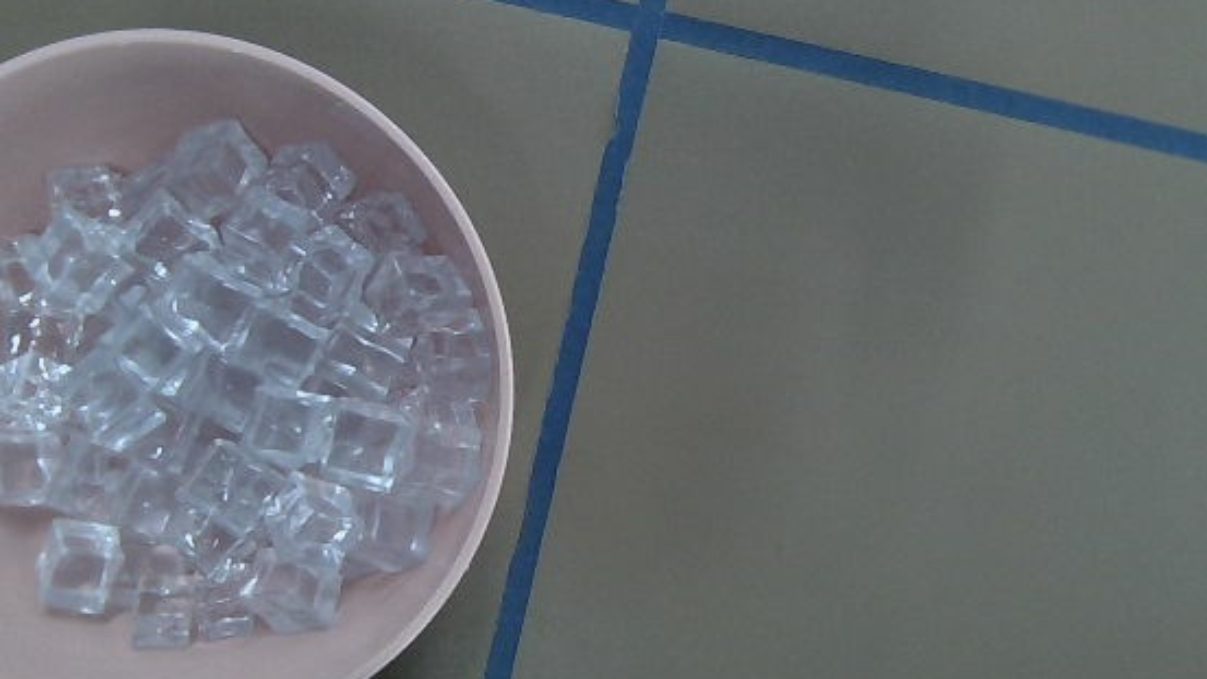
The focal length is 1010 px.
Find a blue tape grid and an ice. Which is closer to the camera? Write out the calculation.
Blue tape grid: at (644, 22), depth ~ 37.7 cm
Ice: at (81, 557), depth ~ 33.6 cm
Comparison: 33.6 < 37.7
Answer: ice
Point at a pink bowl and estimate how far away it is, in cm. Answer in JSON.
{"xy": [97, 99], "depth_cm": 30.7}
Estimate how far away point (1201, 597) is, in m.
0.382
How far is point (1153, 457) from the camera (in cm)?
38.0
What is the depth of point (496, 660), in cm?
38.4
